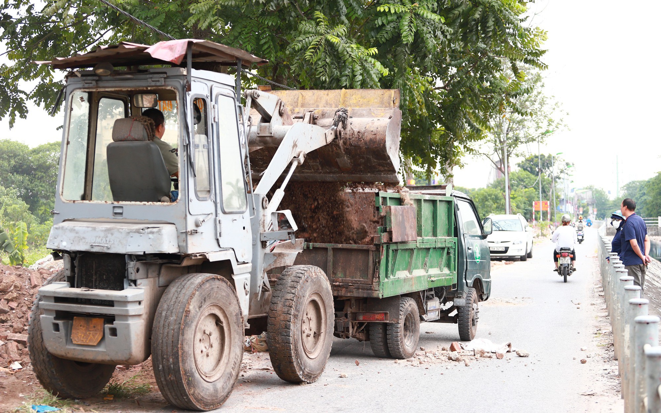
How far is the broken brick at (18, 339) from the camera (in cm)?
789.1
